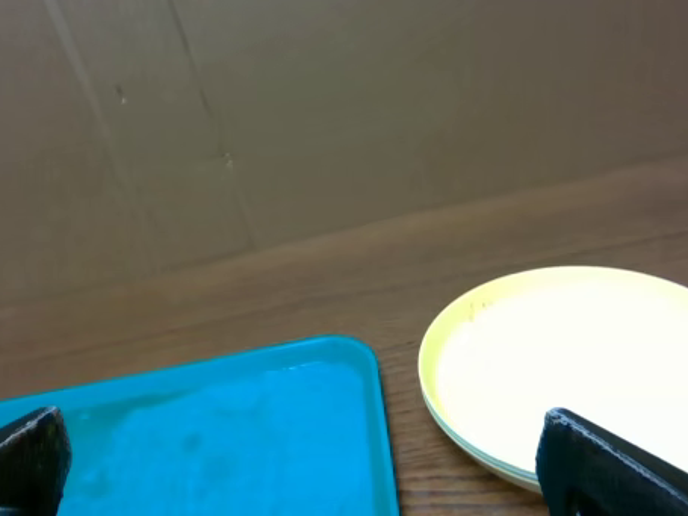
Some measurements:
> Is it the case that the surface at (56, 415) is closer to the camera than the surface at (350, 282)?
yes
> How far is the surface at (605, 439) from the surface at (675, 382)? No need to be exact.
about 269 millimeters
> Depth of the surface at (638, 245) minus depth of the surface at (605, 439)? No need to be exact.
about 358 millimeters
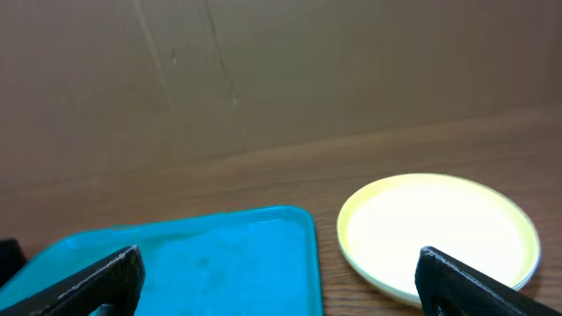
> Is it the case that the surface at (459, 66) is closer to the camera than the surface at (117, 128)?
yes
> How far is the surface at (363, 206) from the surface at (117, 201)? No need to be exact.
about 475 millimeters
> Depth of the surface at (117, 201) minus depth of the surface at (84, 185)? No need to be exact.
about -114 millimeters
